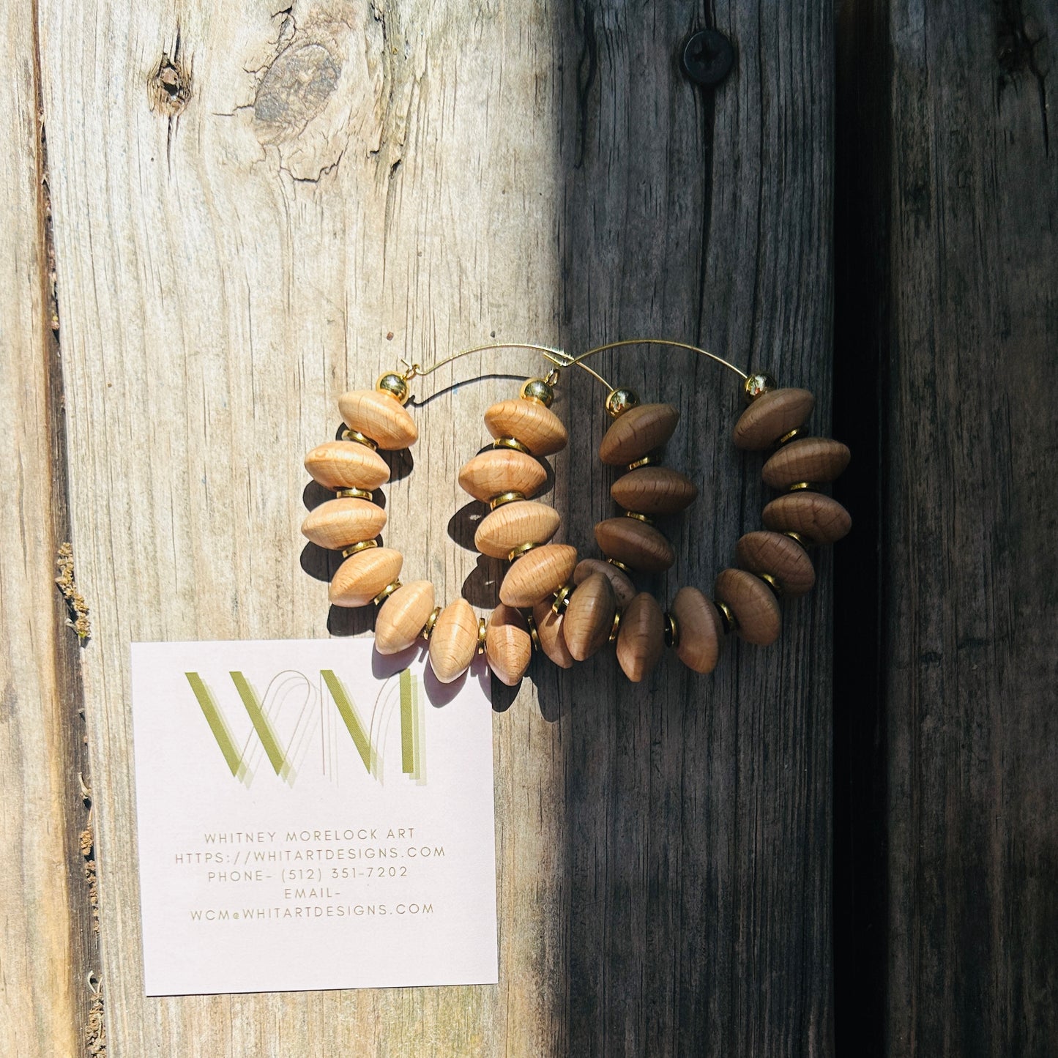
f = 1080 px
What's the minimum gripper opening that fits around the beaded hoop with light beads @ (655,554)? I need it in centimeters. around 6 cm
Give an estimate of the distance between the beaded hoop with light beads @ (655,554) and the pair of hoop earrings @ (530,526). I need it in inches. around 1 in
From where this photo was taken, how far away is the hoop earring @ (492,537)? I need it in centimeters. around 19 cm
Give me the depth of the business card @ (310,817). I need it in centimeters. around 20 cm
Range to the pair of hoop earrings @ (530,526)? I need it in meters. around 0.19 m
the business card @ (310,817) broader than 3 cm yes
